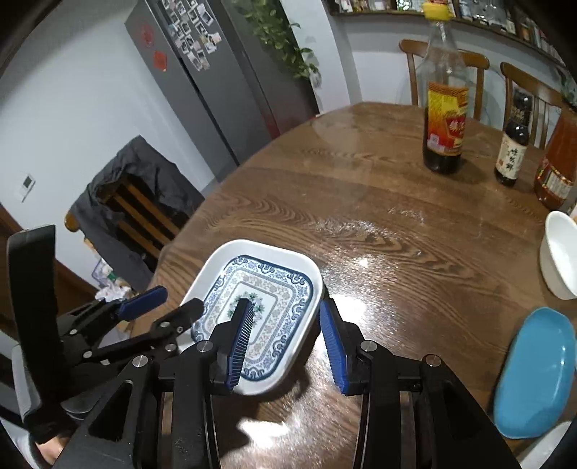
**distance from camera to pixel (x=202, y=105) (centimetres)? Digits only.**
109.1

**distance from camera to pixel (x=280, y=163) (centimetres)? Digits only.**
38.5

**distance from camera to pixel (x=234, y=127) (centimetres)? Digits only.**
114.1

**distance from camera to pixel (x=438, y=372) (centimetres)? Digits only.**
6.0

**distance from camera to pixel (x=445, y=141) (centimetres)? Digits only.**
21.0

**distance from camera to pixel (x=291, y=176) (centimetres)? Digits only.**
35.0

